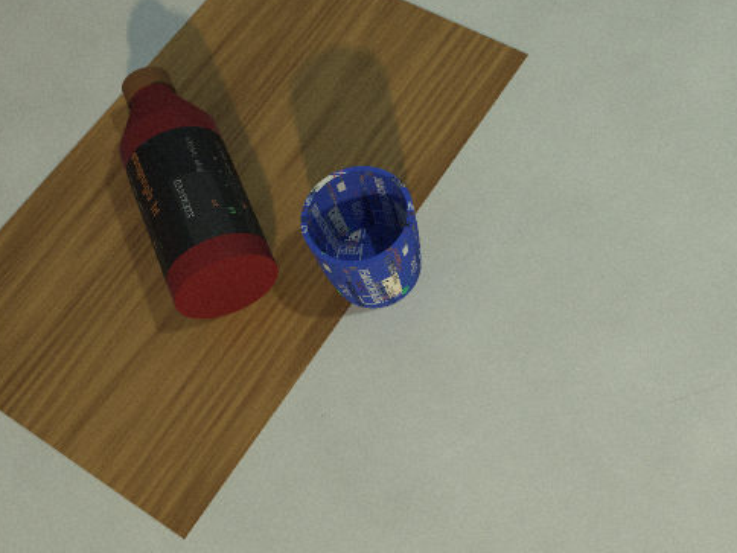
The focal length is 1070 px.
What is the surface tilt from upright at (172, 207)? 73°
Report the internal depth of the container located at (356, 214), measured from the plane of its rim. 5.6 cm
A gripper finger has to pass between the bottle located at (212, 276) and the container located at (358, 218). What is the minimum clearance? 2.3 cm
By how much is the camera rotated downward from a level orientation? 63°
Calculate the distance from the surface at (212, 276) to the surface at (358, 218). 9.0 cm
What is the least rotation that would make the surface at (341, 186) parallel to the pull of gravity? 2°
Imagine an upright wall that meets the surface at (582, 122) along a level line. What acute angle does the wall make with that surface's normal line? 0°
